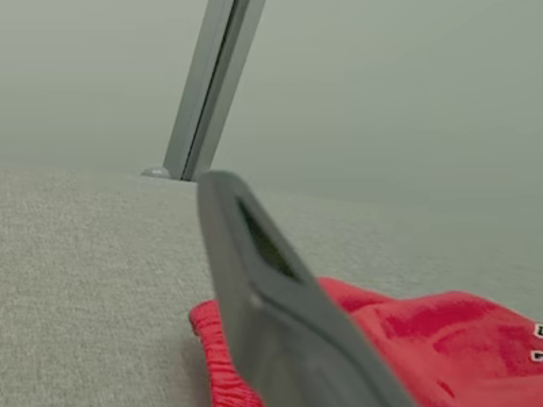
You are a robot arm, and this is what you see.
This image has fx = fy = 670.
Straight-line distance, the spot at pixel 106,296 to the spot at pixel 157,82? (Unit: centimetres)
About 44.9cm.
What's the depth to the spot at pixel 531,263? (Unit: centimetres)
About 55.7cm.
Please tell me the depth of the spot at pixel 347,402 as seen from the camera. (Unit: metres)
About 0.073m.
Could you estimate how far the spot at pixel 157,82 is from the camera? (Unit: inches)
About 28.9in.
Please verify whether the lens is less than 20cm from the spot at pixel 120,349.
No.
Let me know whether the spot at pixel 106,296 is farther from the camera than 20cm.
Yes.
